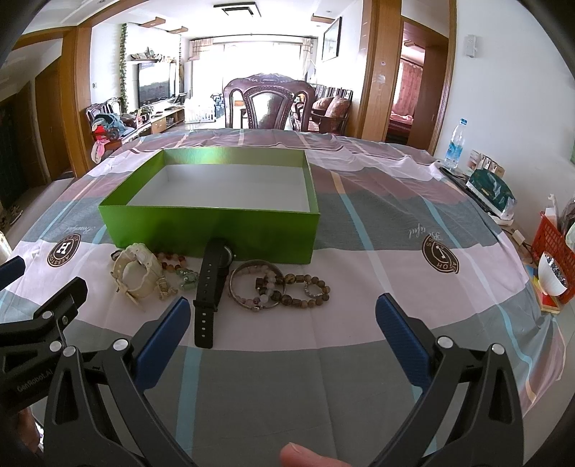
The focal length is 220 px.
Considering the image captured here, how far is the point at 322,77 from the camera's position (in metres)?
3.688

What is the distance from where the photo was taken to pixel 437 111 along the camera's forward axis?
2065mm

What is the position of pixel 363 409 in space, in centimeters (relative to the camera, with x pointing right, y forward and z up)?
(6.8, 13.5, -15.0)

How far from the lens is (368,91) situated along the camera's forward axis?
5.793 ft

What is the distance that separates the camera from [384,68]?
156.6 centimetres

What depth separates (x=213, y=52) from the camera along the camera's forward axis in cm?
392.6

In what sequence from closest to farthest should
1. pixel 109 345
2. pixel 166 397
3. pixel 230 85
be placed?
pixel 166 397 < pixel 109 345 < pixel 230 85

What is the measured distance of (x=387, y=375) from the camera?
0.159m

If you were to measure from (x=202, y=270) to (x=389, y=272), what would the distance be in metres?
0.223

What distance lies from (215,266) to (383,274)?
201mm

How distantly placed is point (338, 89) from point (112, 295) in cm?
336.2

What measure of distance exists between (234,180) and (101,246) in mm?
267

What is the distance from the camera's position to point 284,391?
150 millimetres

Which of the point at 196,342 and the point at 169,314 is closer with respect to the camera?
the point at 169,314

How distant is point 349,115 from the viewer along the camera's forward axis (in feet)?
7.465

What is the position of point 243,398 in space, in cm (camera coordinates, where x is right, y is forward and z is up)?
(-3.3, 14.2, -13.4)

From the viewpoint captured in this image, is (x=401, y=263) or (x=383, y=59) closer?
(x=401, y=263)
